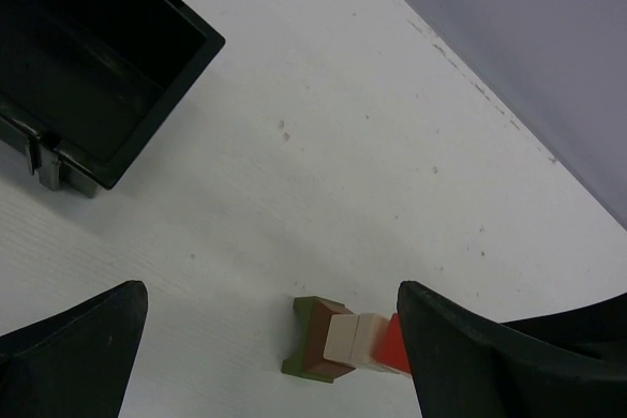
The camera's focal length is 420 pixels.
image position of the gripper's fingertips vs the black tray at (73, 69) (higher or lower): Lower.
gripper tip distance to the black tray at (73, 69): 236 millimeters.
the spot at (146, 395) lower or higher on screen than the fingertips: Lower.
